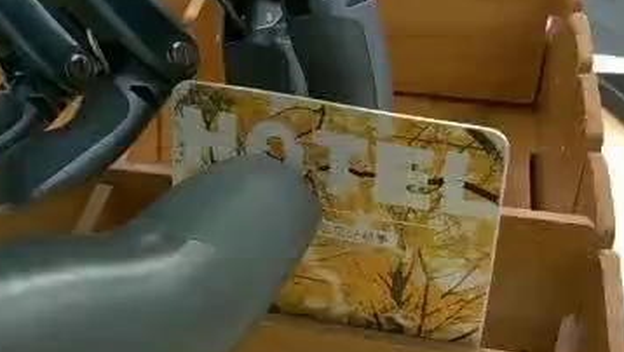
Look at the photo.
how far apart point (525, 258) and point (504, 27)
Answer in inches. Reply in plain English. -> Point (525, 258) and point (504, 27) are 3.4 in apart.
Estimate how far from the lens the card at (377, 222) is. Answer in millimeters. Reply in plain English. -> The card at (377, 222) is at a depth of 114 mm.
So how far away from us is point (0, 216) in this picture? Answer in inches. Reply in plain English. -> Point (0, 216) is at a depth of 5.9 in.
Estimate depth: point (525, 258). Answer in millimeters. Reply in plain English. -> In this image, the depth of point (525, 258) is roughly 139 mm.
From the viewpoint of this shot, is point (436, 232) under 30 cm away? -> yes
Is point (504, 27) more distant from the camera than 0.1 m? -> yes
